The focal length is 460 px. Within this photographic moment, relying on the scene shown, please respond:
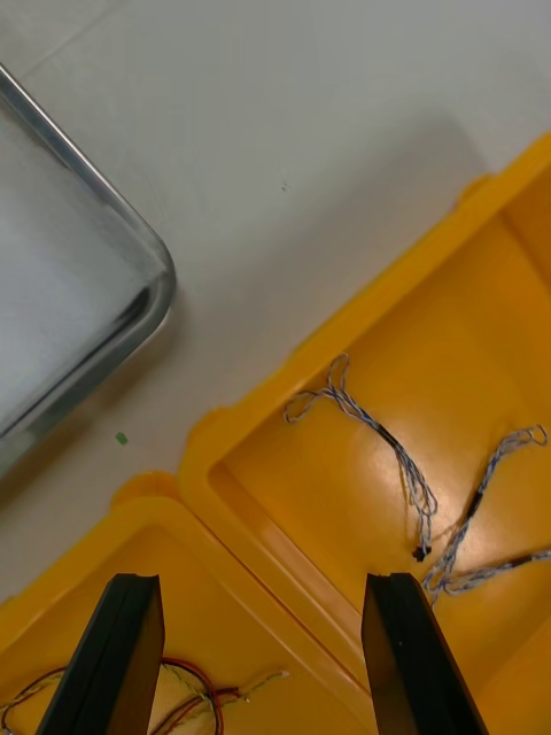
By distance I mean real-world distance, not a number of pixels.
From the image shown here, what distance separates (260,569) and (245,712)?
0.505 ft

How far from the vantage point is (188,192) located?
280 millimetres

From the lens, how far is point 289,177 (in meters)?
0.292

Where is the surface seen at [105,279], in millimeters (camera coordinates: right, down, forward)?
(-96, -52, 270)

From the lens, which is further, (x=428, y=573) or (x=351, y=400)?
(x=428, y=573)

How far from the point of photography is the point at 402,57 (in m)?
0.301

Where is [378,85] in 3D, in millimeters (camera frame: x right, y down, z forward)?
(75, -188, 299)

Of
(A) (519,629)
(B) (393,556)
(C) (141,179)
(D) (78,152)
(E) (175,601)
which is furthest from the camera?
(A) (519,629)

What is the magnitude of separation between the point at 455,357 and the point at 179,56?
268 millimetres

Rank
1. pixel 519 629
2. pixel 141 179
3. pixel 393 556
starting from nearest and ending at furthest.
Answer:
pixel 141 179 → pixel 393 556 → pixel 519 629

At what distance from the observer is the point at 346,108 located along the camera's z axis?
296 millimetres

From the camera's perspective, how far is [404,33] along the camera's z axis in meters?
0.300

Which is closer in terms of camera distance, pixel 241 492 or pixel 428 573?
pixel 241 492

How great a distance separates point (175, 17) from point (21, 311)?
0.198 metres

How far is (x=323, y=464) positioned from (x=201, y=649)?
0.490ft

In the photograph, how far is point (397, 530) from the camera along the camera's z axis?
12.90 inches

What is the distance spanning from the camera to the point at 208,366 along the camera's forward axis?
0.292 meters

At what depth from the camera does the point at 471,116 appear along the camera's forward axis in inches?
12.41

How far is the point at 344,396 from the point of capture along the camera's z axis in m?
0.309

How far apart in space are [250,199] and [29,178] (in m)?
0.130

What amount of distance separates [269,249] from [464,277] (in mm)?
144

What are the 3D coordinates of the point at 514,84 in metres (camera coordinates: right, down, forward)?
(0.178, -0.202, 0.320)

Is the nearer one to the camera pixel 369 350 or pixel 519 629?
pixel 369 350
